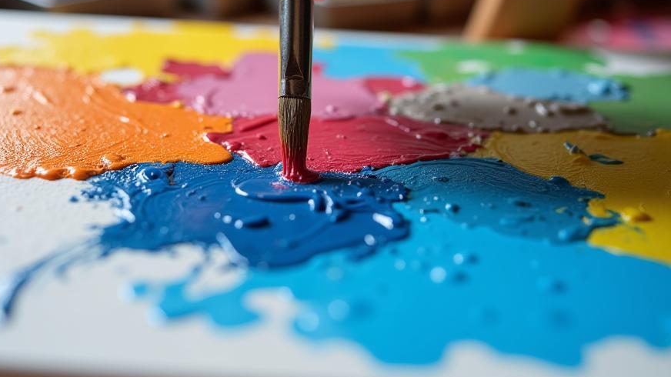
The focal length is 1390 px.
[request] Which of the blue paint smear at (223, 219) or the pink paint smear at (262, 91) is the shorter distance from the camera?
A. the pink paint smear
B. the blue paint smear
[reply] B
[request] Please, the length of the pink paint smear at (262, 91)?
A. 10.3 cm
B. 16.3 cm
[reply] A
[request] What is the maximum extent of the red paint blob at (350, 141)?
A. 9.0 cm
B. 3.3 cm
C. 5.5 cm
D. 14.8 cm
[reply] A
